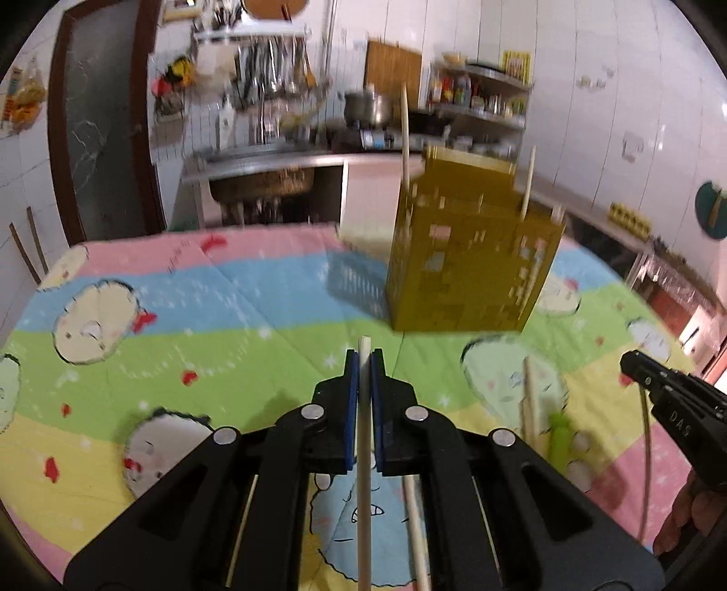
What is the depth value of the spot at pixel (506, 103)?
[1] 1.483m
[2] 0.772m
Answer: 1
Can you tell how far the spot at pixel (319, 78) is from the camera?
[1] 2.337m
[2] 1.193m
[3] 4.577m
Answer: 2
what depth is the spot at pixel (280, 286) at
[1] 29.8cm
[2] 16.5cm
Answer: 1
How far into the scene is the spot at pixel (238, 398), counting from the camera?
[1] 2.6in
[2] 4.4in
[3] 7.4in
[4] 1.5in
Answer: 3
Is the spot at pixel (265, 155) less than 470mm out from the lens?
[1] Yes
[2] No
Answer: 2
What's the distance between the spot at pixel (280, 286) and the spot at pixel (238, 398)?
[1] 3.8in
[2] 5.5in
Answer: 2
